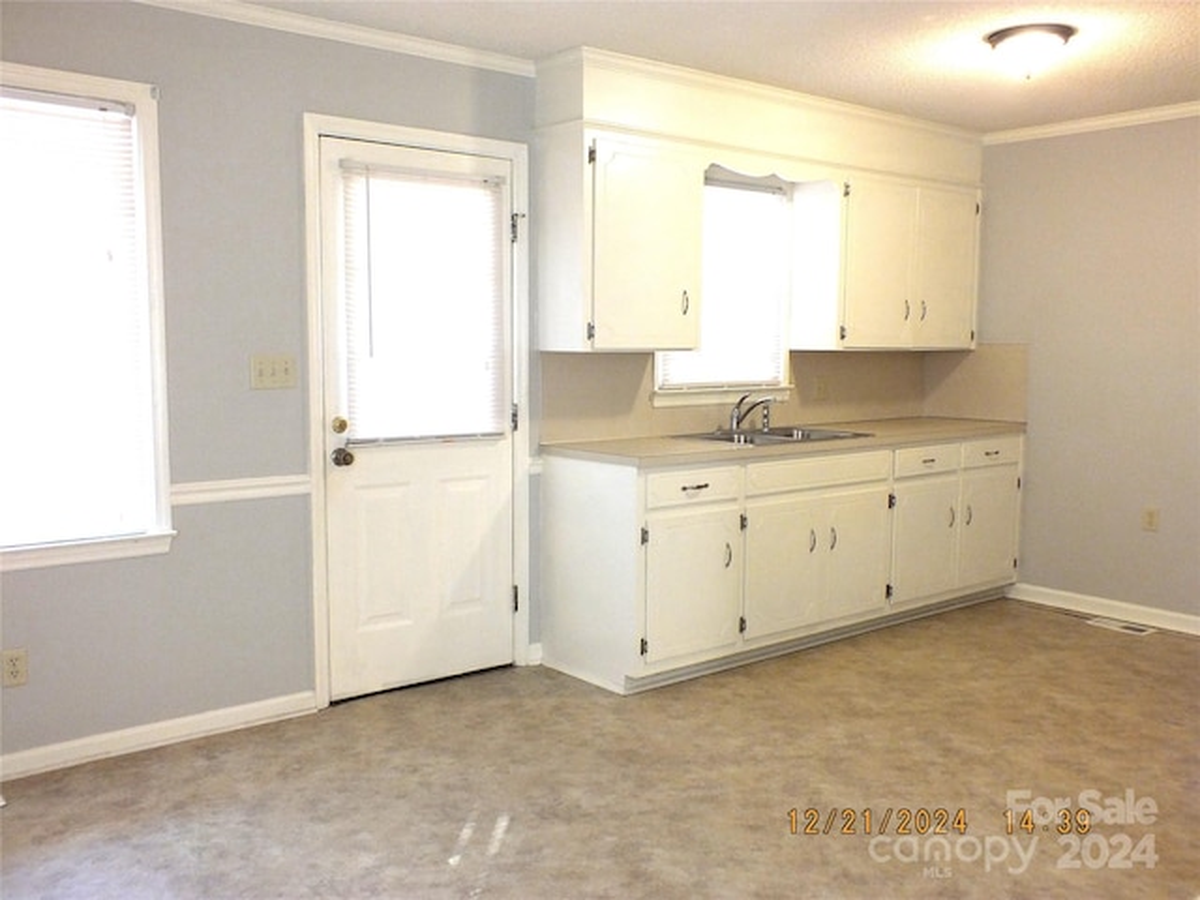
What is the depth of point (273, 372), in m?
3.627
